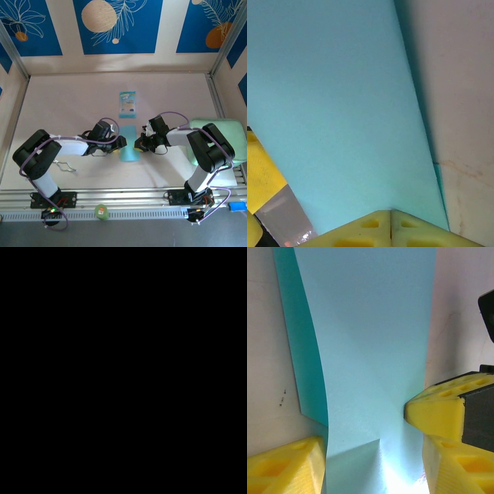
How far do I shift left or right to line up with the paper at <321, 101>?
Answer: It's 2.4 centimeters to the left.
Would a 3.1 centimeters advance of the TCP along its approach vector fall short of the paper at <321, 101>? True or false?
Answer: false
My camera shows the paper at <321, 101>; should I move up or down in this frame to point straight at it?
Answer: Looks like up.
